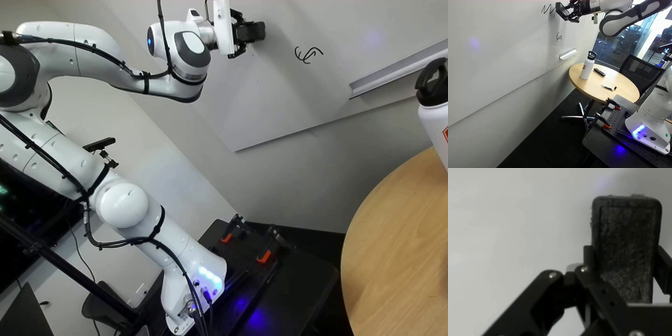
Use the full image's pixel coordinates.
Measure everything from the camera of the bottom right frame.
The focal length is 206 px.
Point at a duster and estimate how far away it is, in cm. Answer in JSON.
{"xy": [627, 231], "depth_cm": 14.5}
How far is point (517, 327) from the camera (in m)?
0.081
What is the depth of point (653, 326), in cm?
8.3
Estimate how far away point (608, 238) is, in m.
0.146
